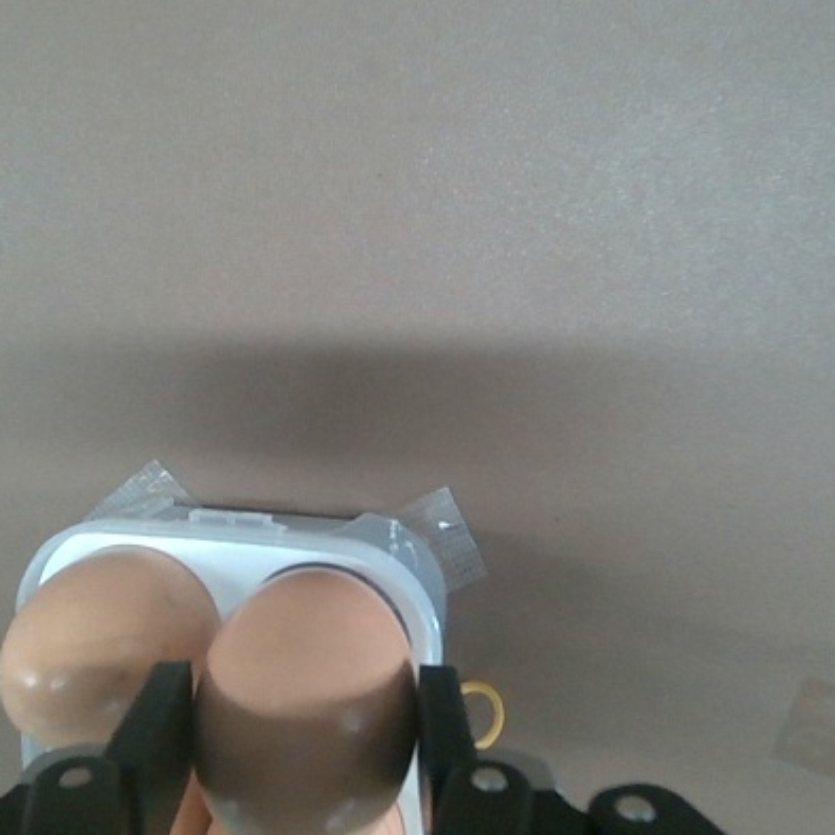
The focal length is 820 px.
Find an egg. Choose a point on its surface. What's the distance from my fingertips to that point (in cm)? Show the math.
Where the fingertips would meet: at (309, 713), depth ≈ 16.4 cm
Egg: at (126, 611), depth ≈ 18.3 cm
Ahead = object depth - fingertip depth = 18.3 - 16.4 = 1.9 cm
Right of the fingertips ≈ -4.2 cm
Down from the fingertips ≈ -1.6 cm
Distance = √(ahead² + right² + down²) = √(1.9² + (-4.2)² + (-1.6)²) = 4.9 cm
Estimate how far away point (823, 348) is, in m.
0.188
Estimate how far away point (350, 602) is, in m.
0.157
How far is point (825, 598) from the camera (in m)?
0.196
